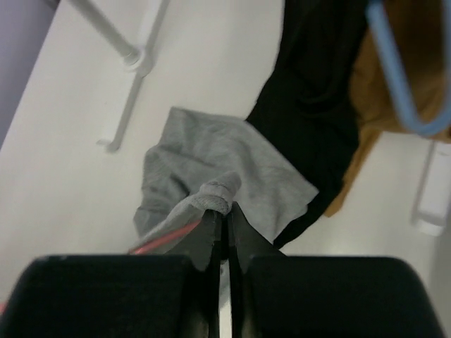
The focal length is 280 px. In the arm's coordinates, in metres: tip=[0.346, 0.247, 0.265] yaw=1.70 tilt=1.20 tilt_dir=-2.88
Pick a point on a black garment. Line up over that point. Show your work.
Black garment: at (304, 114)
Where the gripper would land: (225, 207)
Offset right in the picture ≈ 0.043 m
Offset up in the picture ≈ 0.136 m
Picture right, in the arm's axes = (cos(yaw), sin(yaw)) = (cos(1.70), sin(1.70)) = (-0.129, 0.992)
Picture up, in the arm's axes = (-sin(yaw), cos(yaw)) = (-0.992, -0.129)
Move = offset right × picture right + offset up × picture up = 0.043 × (-0.129, 0.992) + 0.136 × (-0.992, -0.129) = (-0.140, 0.025) m
Target = tip + move = (0.346, 0.247) + (-0.140, 0.025) = (0.206, 0.272) m
Length of the move = √((-0.140)² + 0.025²) = 0.142 m
Lined up before the move (within 0.02 m)? 0.142 ≥ 0.02, so no
